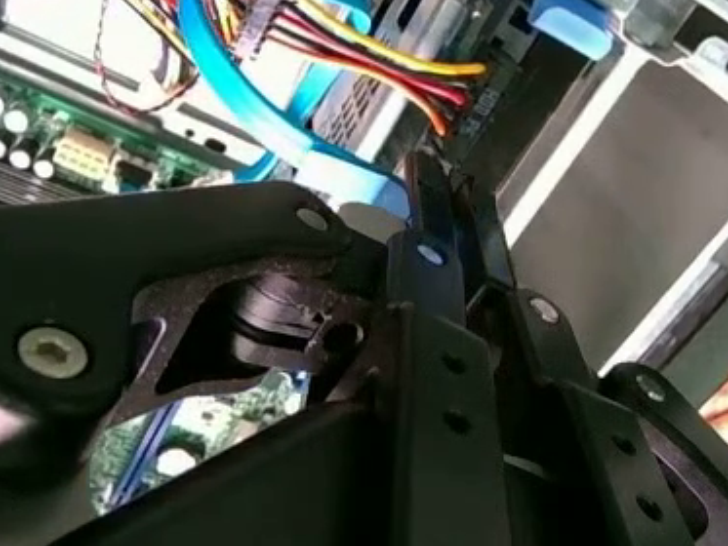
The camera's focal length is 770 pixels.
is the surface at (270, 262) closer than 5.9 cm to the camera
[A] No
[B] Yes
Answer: A
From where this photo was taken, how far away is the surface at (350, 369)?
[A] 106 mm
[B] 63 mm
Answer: A
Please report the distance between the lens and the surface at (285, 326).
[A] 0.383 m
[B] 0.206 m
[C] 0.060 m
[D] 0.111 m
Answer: D
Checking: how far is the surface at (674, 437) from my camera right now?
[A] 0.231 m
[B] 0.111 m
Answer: B
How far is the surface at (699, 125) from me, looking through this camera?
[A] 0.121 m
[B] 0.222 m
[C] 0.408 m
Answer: B
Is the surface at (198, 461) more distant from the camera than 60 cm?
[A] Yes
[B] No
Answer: B
